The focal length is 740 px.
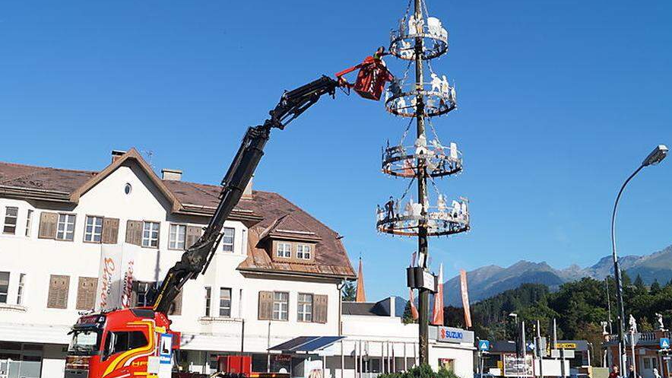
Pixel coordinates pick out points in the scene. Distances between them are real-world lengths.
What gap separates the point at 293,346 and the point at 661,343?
28494 millimetres

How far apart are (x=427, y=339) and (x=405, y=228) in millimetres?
4404

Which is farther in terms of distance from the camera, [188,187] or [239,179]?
[188,187]

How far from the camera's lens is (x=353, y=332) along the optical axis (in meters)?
41.4

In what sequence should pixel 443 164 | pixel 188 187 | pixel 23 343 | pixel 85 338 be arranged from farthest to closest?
pixel 188 187
pixel 23 343
pixel 443 164
pixel 85 338

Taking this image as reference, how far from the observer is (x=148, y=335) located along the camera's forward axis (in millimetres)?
23916

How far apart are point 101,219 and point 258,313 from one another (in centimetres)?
942

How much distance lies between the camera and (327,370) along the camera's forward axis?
131 feet

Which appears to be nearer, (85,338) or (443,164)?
(85,338)

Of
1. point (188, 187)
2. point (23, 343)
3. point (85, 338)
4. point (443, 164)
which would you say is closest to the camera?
point (85, 338)

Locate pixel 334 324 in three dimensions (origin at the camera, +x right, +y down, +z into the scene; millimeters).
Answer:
(-76, 7359, 40480)

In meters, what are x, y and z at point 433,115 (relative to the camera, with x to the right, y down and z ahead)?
(3.68, -2.76, 28.04)

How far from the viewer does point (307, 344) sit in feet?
83.2

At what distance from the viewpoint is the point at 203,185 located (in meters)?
44.5

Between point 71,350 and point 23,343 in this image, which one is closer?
point 71,350

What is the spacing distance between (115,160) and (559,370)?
138ft

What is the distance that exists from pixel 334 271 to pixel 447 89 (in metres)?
16.2

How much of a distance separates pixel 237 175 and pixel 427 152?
23.1 ft

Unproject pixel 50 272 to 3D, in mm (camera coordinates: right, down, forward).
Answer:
(-13706, 4023, 34960)

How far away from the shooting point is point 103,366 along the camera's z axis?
22953mm

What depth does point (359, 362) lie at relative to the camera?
40131 millimetres

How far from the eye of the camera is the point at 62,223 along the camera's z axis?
35972mm

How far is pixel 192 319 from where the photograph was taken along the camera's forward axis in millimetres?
37179
